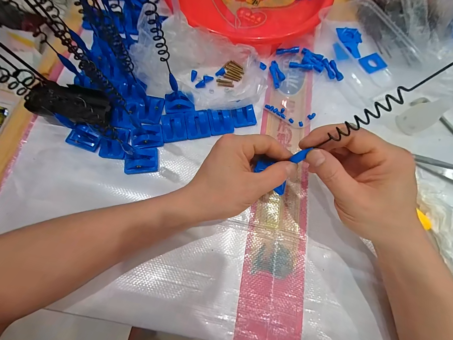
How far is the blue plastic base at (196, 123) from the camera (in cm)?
29.0
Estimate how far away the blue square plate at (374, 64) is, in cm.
33.3
